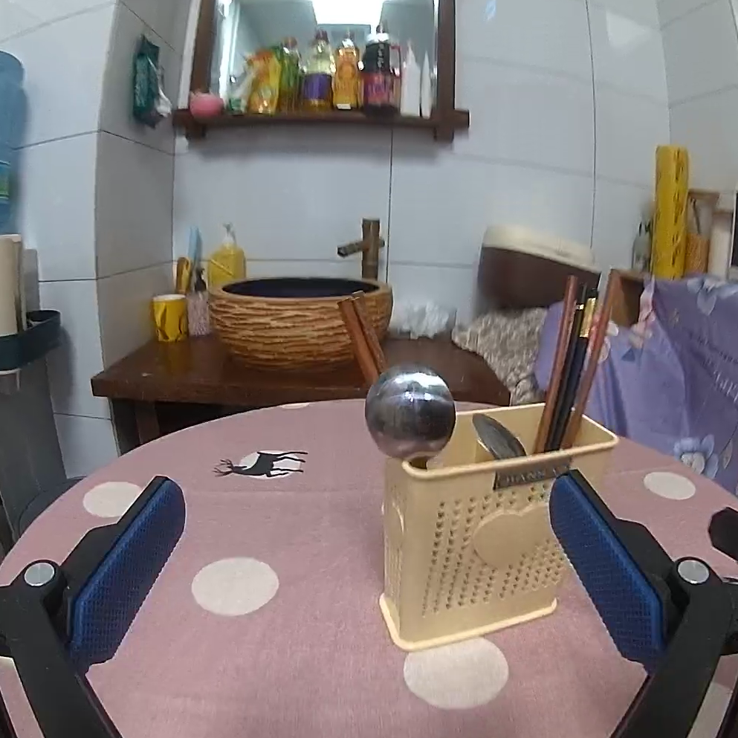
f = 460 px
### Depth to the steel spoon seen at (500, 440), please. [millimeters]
Depth: 263 millimeters.

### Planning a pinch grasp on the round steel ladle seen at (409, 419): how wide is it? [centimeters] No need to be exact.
Around 5 centimeters, I'd say.

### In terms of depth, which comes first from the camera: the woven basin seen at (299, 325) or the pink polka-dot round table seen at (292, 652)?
The pink polka-dot round table is closer.

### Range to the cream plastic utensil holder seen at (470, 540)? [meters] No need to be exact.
Approximately 0.25 meters.

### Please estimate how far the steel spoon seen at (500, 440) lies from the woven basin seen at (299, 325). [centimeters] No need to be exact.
It's about 57 centimeters.

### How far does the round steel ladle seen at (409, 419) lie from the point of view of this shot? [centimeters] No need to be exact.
Depth: 23 centimeters.

